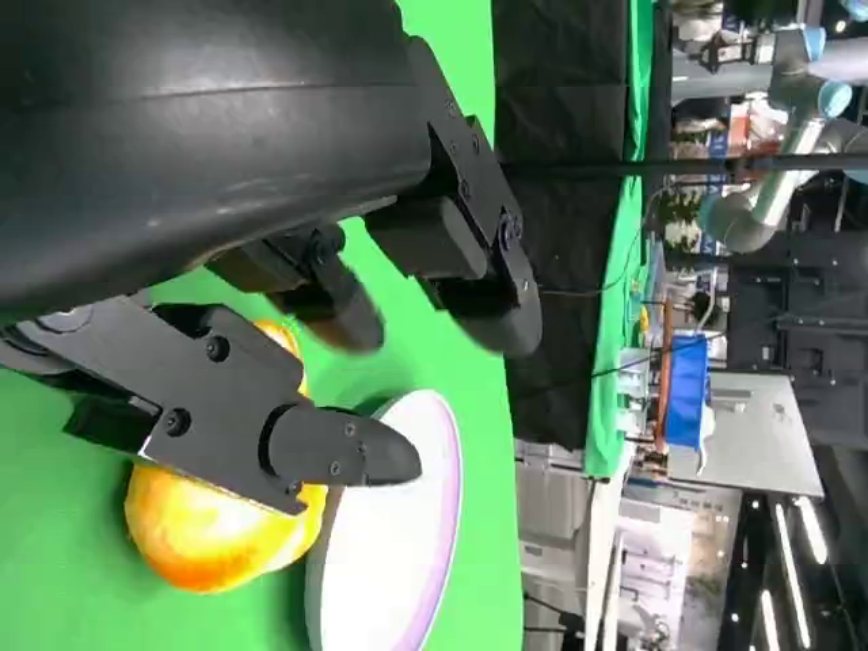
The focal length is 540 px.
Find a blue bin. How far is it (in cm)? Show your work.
Position in the image: (688, 385)
Edge pixels: (683, 445), (693, 336)
Size in the image = √((693 − 683)² + (445 − 336)²) = 109 px
Physical size ≈ 24.5 cm
Distance from the camera = focal length × physical size / size in the image = 540 × 24.5 / 109 = 121.4 cm
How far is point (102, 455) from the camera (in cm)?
18.2
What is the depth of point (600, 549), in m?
1.464
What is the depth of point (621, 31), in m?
0.808
